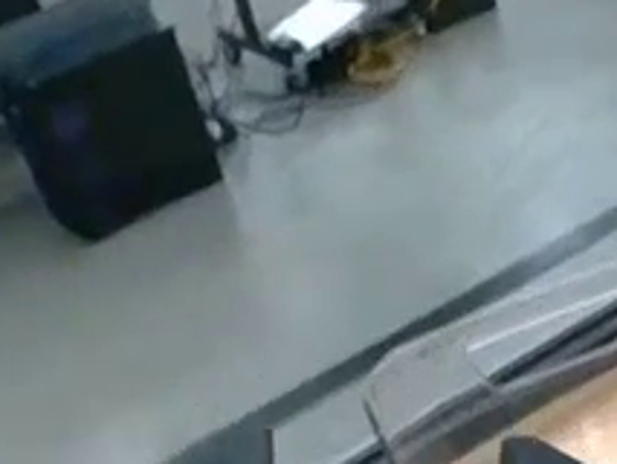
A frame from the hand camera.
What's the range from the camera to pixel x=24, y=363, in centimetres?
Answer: About 230.0 centimetres from the camera.
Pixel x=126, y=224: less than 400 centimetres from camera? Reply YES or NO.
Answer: YES
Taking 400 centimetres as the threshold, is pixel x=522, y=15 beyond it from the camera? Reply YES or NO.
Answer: NO
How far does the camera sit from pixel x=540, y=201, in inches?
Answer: About 92.0 inches.
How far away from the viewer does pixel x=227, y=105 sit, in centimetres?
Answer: Around 341.8 centimetres.
